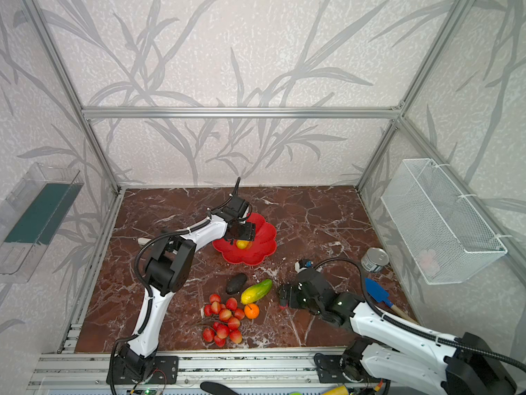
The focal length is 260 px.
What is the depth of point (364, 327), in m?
0.56
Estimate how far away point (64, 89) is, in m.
0.87
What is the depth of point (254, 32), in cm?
78.8
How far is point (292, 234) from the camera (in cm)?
107.5
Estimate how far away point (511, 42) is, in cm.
61.9
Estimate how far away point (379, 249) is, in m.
0.95
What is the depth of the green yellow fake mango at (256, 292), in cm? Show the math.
Opposite edges: (240, 301), (272, 282)
True size ≈ 13.0 cm
Apparent size = √((272 − 240)² + (301 − 282)²) = 37 px
Depth = focal length × true size / apparent size = 260 × 13.0 / 37 = 91.4 cm
